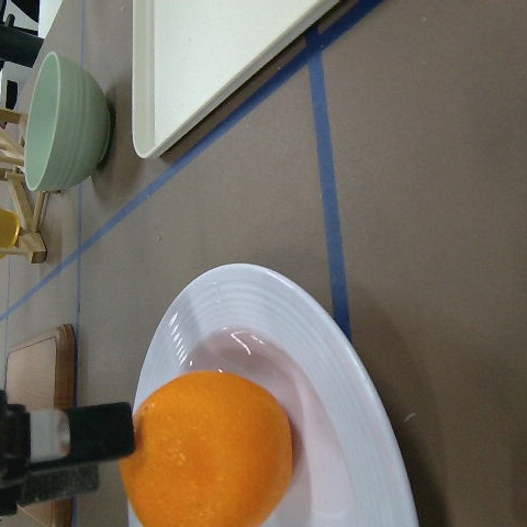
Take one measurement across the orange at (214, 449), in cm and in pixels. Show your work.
True span ≈ 6.5 cm
Edge pixels: (136, 449), (291, 449)
Span in pixels = 291 − 136 = 155 px
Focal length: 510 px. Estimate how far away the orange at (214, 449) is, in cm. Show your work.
Distance from the camera = focal length × true span ÷ span in pixels = 510 × 6.5 ÷ 155 = 21.4 cm
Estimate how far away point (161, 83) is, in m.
0.405
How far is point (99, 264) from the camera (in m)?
0.499
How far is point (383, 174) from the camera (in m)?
0.218
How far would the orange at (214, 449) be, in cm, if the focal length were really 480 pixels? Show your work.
Distance from the camera = focal length × true span ÷ span in pixels = 480 × 6.5 ÷ 155 = 20.1 cm
